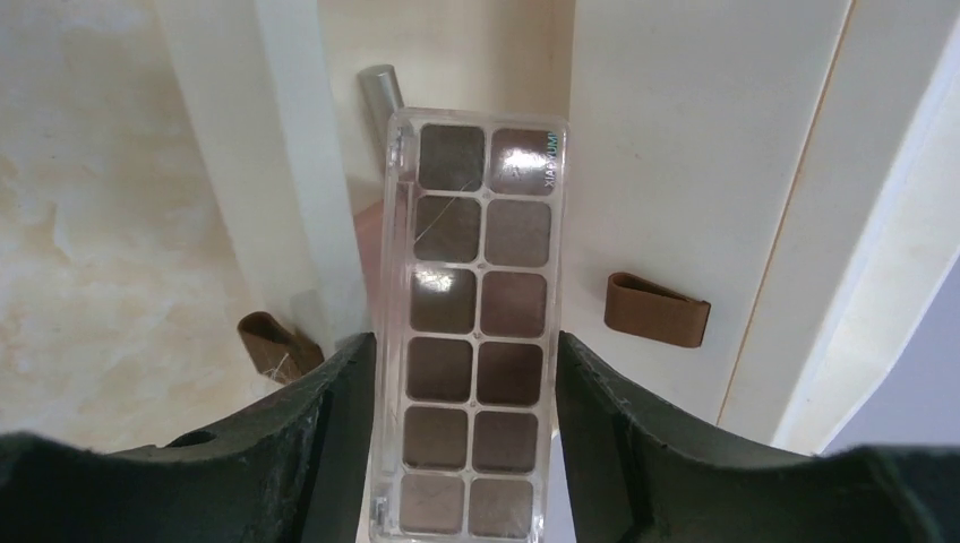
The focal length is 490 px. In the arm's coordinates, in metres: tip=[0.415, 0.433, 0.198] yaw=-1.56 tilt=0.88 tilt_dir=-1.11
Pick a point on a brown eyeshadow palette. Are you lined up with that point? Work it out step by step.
Brown eyeshadow palette: at (468, 319)
Where the gripper would land if it went straight down: (467, 342)
Gap right in the picture ~ -0.004 m
Gap up in the picture ~ 0.013 m
Picture right, in the arm's axes = (cos(yaw), sin(yaw)) = (cos(-1.56), sin(-1.56)) = (0.011, -1.000)
Picture up, in the arm's axes = (-sin(yaw), cos(yaw)) = (1.000, 0.011)
Move = gap right * picture right + gap up * picture up = -0.004 * (0.011, -1.000) + 0.013 * (1.000, 0.011) = (0.013, 0.004) m
Target = tip + move = (0.415, 0.433) + (0.013, 0.004) = (0.428, 0.437) m
Distance to move = sqrt(0.013**2 + 0.004**2) = 0.014 m
Lined up (within 0.02 m)? 0.014 < 0.02, so yes
